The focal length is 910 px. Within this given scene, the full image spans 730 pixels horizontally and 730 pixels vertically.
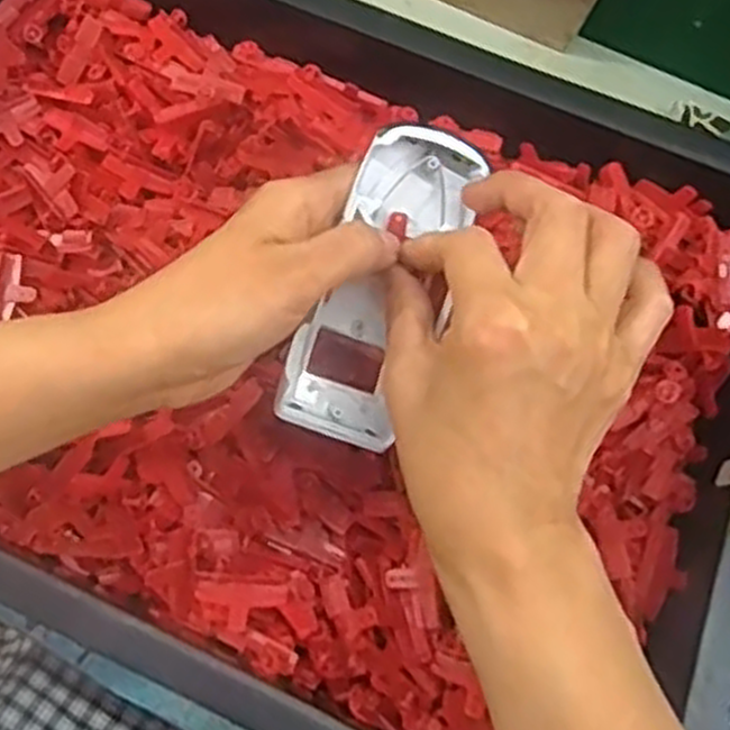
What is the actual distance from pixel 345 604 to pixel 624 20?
1.298 ft

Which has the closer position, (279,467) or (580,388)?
(580,388)

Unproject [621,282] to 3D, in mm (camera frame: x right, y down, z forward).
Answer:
(89, -31, 327)

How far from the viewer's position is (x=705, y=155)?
0.440 metres

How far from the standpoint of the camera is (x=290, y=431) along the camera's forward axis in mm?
429

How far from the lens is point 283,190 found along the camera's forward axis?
1.146 ft

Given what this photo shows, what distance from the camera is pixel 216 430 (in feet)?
1.424

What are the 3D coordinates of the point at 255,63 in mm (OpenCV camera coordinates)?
(-59, -164, 469)

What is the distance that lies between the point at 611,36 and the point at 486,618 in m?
0.390

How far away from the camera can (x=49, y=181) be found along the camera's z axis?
45.4 centimetres

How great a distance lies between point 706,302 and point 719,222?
0.045 meters

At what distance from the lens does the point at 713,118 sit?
52.6cm

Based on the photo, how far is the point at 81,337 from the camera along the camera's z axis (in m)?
0.318

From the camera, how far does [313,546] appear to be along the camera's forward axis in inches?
16.48

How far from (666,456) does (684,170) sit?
0.447 feet

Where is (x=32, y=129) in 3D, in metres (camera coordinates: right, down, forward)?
(-0.178, -0.126, 0.457)

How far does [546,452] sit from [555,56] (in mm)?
319

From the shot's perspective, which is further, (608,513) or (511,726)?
(608,513)

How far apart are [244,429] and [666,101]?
0.320 metres

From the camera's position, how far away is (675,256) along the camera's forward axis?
44.7 cm
